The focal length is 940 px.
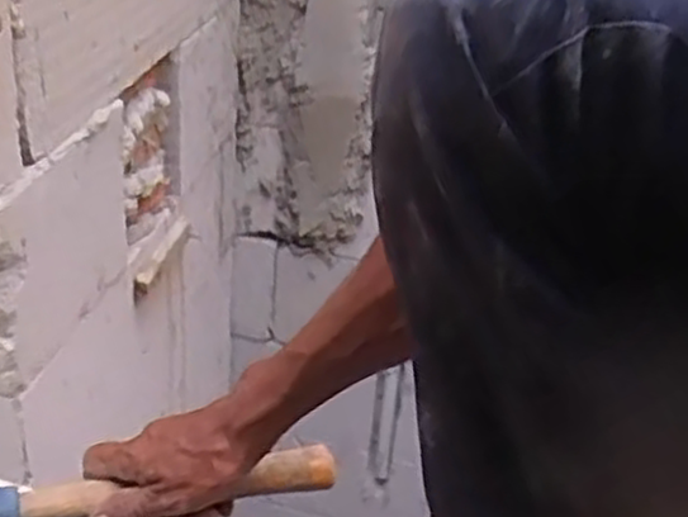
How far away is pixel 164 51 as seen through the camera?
1038mm

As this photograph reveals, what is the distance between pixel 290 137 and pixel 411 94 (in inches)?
40.80

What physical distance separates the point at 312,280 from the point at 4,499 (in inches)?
35.92

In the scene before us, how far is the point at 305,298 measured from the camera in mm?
1514

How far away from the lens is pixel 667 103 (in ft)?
0.98

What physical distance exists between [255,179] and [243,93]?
140 millimetres

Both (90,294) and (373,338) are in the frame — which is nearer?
(373,338)

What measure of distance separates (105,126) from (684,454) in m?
0.68

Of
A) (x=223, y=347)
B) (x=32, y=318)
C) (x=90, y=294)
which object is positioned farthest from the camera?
(x=223, y=347)

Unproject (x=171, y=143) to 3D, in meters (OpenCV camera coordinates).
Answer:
(-0.206, -0.137, 1.112)

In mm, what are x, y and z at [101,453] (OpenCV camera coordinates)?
(-168, 135, 639)

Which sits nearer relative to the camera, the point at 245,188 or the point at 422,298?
the point at 422,298

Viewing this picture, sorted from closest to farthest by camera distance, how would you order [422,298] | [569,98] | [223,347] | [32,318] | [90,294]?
[569,98]
[422,298]
[32,318]
[90,294]
[223,347]

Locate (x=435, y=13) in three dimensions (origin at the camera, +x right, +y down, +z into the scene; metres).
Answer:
(0.029, -0.078, 0.301)

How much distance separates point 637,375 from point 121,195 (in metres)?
0.73

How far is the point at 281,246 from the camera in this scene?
1.48m

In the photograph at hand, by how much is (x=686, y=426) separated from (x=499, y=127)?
0.14m

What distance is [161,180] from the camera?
1099 mm

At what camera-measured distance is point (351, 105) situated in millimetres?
1293

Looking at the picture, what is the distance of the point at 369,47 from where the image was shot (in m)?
1.25

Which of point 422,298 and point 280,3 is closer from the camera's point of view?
point 422,298

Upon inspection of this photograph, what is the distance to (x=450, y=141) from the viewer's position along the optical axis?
31.3 centimetres

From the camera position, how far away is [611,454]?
0.37 m
